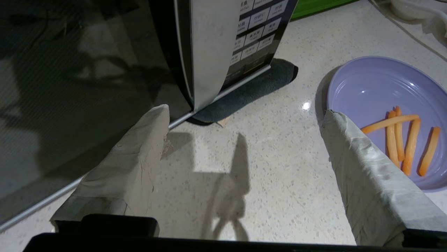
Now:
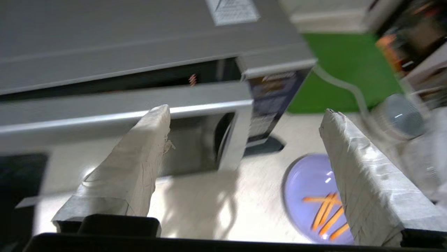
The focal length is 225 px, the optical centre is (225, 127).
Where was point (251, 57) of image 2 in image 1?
out of view
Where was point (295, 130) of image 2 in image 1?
[300, 41]
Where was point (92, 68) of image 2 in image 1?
out of view
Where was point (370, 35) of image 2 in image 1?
out of view
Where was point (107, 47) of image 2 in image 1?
out of view
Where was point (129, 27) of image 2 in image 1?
out of view
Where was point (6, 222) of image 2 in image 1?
out of view
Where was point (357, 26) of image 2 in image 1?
out of view
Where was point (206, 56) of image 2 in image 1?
out of view
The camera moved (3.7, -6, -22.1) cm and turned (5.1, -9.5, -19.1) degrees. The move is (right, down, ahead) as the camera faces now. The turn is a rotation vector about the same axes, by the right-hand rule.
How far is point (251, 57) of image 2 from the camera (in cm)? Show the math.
In image 1: out of view, so can't triangulate
Depth ≈ 26.6 cm
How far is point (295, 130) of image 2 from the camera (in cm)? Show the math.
In image 1: (300, 41)
Lens distortion: small
Without the rotation = (300, 41) rotated by (-5.1, 9.5, 19.1) degrees = (364, 94)
Parallax in x = 364 - 295 = 69 px
Pixels from centre = 364 - 225 = 139 px
Depth = (focal length · move right - pixels from centre · move ahead) / parallax = (225 · 3.7 - 139 · (-22.1)) / 69 = (832.5 - (-3071.9)) / 69 = 3904.4 / 69 = 56.6 cm
